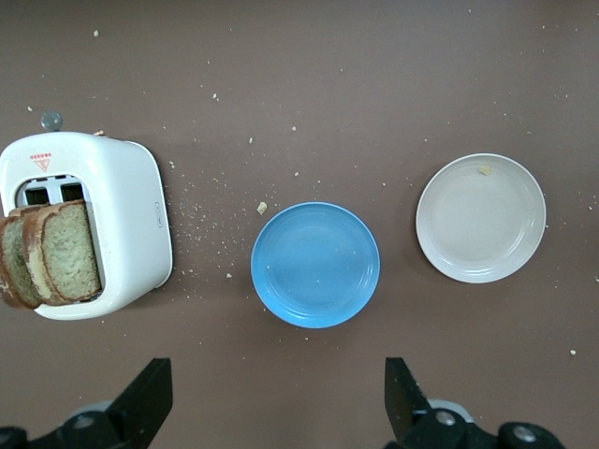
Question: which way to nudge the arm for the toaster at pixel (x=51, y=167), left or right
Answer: left

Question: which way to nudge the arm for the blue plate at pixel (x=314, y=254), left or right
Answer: right

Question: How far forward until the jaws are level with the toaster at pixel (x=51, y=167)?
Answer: ~253 millimetres

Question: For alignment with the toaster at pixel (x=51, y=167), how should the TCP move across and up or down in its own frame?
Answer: left 275 millimetres / up 109 millimetres

